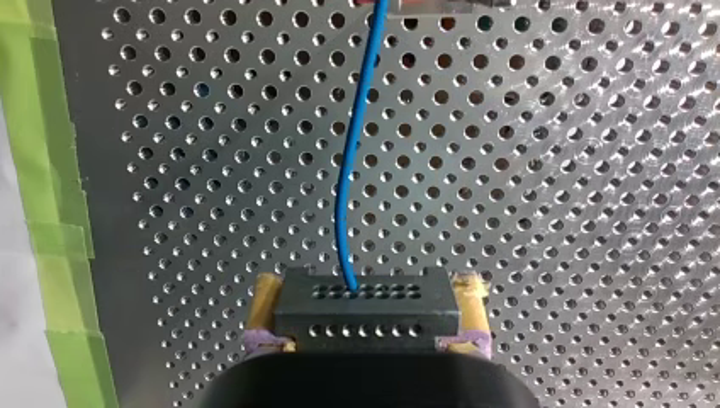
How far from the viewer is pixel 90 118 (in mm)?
305

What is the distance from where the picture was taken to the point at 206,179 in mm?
322

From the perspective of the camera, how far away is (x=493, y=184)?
31.4 centimetres

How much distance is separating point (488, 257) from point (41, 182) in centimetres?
29.0

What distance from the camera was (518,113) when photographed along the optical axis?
28.9cm

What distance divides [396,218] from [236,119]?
11.7cm

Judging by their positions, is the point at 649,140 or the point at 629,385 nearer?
the point at 649,140

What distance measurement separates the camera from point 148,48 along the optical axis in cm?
28.3

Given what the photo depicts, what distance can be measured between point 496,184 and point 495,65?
7.3 cm

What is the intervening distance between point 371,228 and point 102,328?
216 mm

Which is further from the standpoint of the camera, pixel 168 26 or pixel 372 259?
pixel 372 259

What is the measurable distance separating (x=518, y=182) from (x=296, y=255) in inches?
6.02

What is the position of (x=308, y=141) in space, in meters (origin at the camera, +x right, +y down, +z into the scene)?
(-0.032, -0.046, 0.306)

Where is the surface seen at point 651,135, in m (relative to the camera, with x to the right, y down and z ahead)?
(0.163, -0.047, 0.289)

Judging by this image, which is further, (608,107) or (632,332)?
(632,332)

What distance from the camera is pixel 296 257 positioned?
34.9 centimetres

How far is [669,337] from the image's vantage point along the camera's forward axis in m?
0.360

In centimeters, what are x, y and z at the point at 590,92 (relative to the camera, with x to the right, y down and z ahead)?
(12.3, -6.8, 27.8)

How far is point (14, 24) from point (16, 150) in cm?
7.4

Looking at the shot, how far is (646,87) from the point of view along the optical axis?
0.274 metres

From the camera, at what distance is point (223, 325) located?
1.226ft
